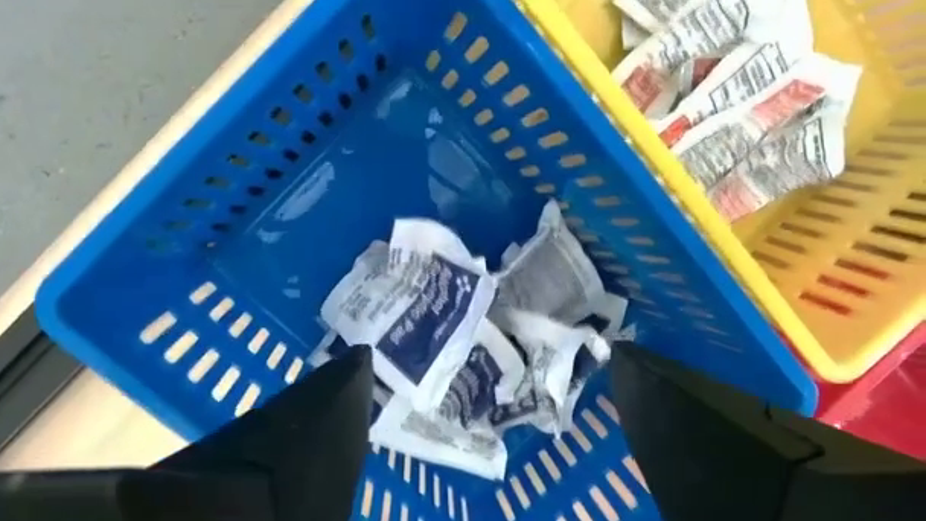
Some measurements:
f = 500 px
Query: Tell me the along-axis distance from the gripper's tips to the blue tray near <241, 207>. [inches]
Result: Still 1.5 in.
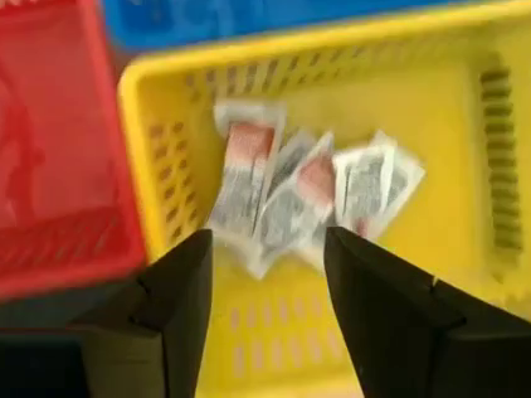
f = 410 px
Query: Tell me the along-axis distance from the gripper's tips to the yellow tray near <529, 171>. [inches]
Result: Still 2.0 in.
